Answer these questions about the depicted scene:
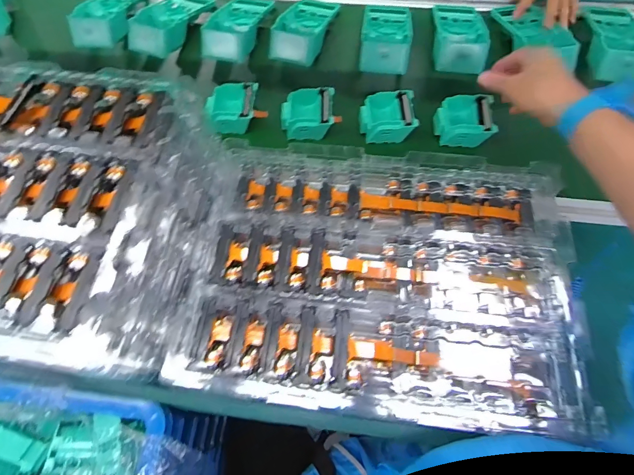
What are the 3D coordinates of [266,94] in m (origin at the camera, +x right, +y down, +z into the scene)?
(-0.088, -0.250, 0.641)

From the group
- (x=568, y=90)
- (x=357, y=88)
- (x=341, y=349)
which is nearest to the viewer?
(x=341, y=349)

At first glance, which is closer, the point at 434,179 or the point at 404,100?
the point at 434,179

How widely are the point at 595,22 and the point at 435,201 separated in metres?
0.58

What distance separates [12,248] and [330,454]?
0.45 metres

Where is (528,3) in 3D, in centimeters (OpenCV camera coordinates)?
(40.5, -44.9, 70.1)

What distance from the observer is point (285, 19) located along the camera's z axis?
0.67m

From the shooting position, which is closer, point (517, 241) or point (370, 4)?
point (517, 241)

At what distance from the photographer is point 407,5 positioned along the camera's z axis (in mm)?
735

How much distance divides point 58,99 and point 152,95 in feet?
0.32

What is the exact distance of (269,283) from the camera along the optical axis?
0.37 m

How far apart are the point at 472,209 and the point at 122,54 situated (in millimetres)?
694

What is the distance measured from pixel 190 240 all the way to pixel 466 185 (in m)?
0.31

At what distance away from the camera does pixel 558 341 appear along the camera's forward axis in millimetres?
345

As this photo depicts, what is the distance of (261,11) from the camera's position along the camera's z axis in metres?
0.69

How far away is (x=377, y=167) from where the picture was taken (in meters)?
0.43

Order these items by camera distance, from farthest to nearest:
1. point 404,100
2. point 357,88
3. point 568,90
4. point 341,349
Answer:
point 357,88
point 404,100
point 568,90
point 341,349

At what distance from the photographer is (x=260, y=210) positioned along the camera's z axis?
0.42m

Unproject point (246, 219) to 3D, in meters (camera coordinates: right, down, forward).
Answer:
(-0.080, -0.021, 0.413)

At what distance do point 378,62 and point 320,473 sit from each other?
645 millimetres

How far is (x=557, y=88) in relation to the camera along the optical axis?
0.39 meters

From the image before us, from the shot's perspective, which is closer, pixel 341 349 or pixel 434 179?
pixel 341 349

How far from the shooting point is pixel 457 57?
625 millimetres
